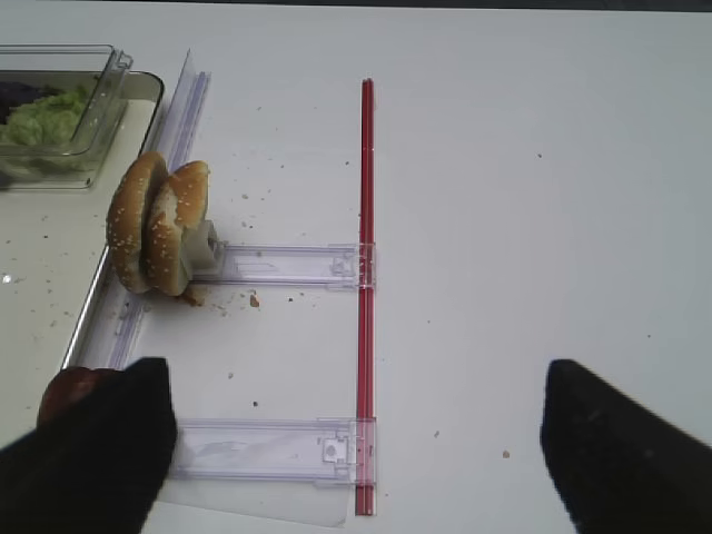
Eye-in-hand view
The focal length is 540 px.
[request] Taking the spot at 147,338 as the reference, how far behind it is the spot at 536,106 in depth?
a. 15.4 centimetres
b. 7.4 centimetres
c. 1.7 centimetres
d. 3.5 centimetres
[reply] a. 15.4 centimetres
[request] Please tell me whether the spot at 391,101 or the spot at 208,235 is farther from the camera.
a. the spot at 391,101
b. the spot at 208,235
[reply] a. the spot at 391,101
[request] is the spot at 352,238 further away than 66 centimetres from cam
a. No
b. Yes
[reply] a. No
[request] Could you figure out which of the spot at 264,23 and the spot at 124,512 is farther away?
a. the spot at 124,512
b. the spot at 264,23
[reply] b. the spot at 264,23
